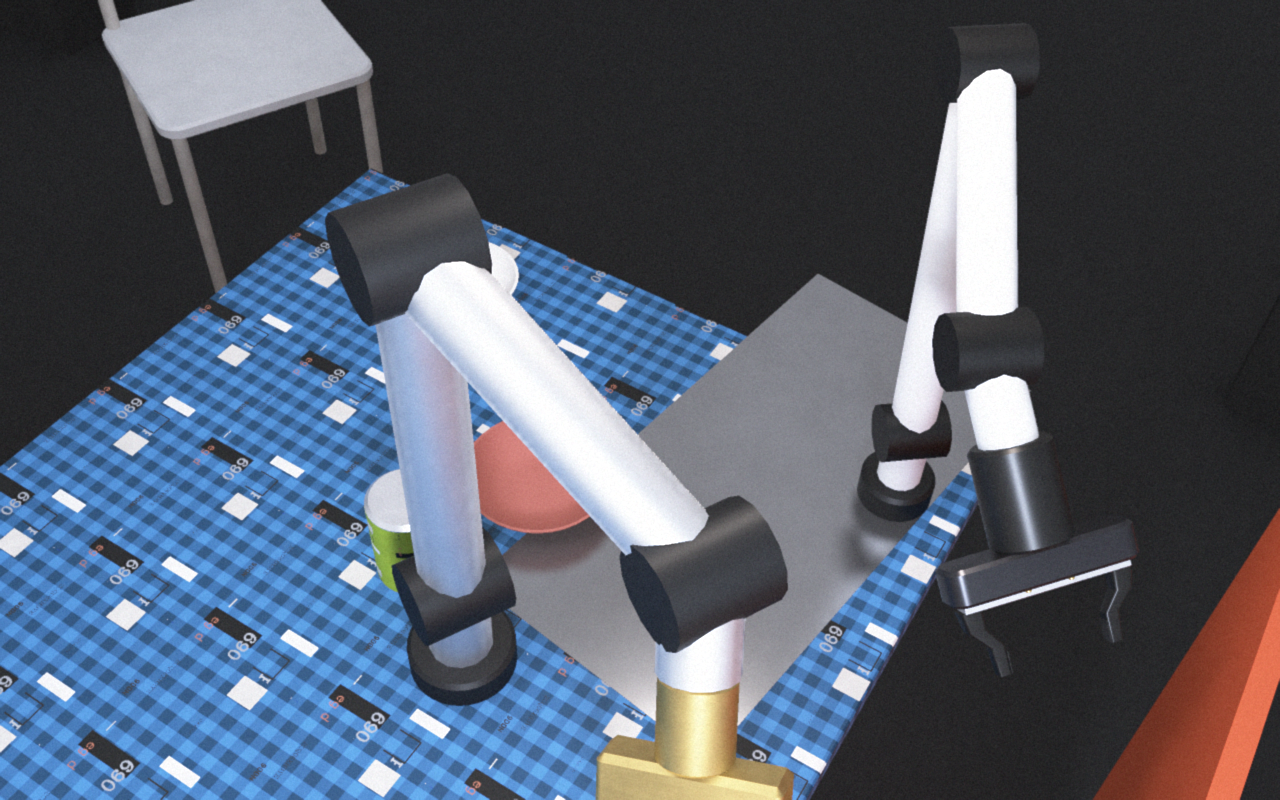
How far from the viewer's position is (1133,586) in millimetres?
2406

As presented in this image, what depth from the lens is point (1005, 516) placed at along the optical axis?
948 millimetres

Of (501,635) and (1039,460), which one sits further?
(501,635)

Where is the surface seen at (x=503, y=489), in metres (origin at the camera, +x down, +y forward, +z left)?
(0.092, 1.351, 0.140)

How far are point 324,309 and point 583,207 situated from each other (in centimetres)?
160.7

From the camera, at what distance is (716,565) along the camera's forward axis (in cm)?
82.0

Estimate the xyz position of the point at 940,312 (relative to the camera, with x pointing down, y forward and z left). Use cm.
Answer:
(-7.7, 116.6, -26.6)

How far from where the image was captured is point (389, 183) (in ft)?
5.52

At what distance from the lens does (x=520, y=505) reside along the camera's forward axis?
133.8 cm

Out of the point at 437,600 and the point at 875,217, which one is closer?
the point at 437,600

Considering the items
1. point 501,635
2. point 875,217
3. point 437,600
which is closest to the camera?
point 437,600

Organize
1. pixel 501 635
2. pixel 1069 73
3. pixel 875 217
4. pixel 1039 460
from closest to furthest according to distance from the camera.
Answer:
pixel 1039 460 → pixel 501 635 → pixel 875 217 → pixel 1069 73

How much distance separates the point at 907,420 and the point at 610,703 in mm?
386

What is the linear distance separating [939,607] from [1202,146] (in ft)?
5.35

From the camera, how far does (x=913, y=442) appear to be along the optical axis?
126.3 centimetres

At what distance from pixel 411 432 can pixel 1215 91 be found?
10.322ft

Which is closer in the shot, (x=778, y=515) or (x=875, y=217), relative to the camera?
(x=778, y=515)

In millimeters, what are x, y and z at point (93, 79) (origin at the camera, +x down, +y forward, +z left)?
(-818, 3360, 1394)

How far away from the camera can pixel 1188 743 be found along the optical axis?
1.13 metres

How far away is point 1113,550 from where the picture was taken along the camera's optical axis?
962 millimetres

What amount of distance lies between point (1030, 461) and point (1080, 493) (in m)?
1.72

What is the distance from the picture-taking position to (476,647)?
1163mm

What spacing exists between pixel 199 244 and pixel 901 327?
193.9cm
